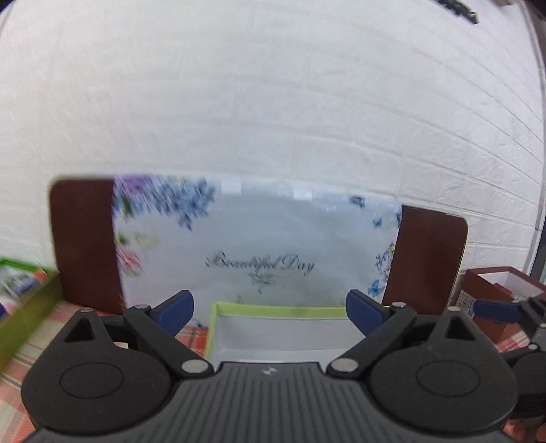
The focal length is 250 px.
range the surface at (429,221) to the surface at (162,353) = 48.5 centimetres.
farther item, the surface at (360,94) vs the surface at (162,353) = The surface at (360,94).
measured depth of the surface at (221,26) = 30.6 centimetres.
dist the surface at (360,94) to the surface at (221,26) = 25.6 centimetres.
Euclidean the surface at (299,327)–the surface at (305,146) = 27.4 centimetres.
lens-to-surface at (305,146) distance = 37.6 centimetres.
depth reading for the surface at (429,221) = 41.1 centimetres.
